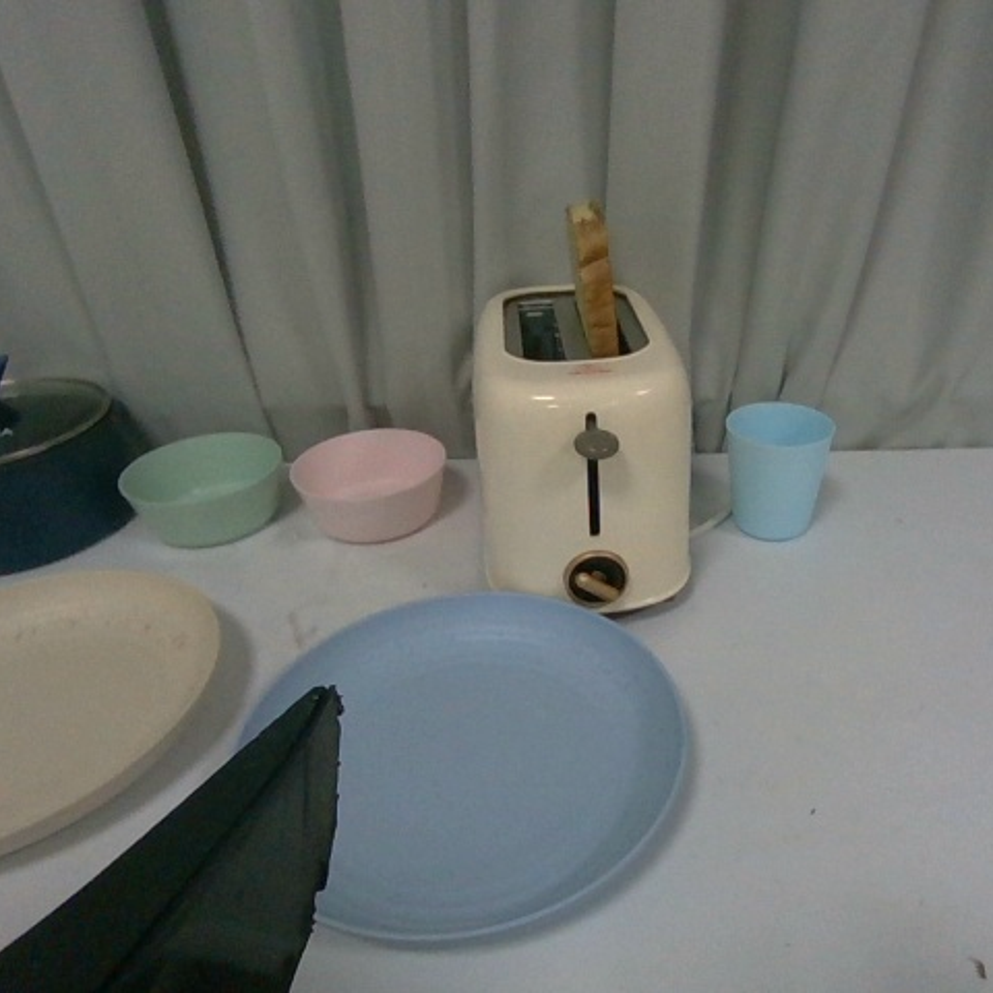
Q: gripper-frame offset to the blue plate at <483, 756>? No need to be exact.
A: 2 inches to the left / 10 inches down / 9 inches forward
